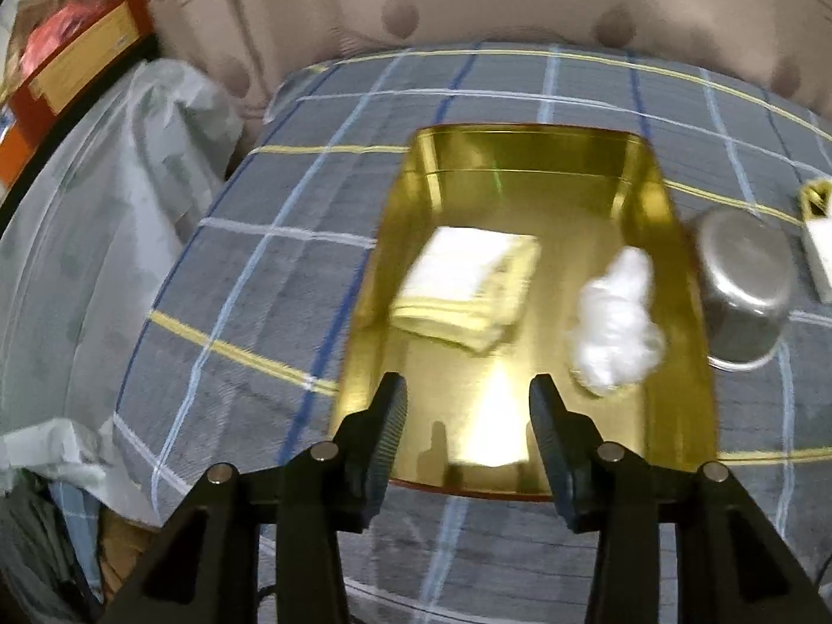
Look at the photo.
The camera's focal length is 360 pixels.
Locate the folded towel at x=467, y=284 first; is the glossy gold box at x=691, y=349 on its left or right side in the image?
Right

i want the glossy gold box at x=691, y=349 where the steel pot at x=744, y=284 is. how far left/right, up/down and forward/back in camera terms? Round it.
5 centimeters to the right, then 3 centimeters up, then 1 centimeter forward

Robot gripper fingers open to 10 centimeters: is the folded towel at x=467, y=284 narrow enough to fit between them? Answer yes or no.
Yes

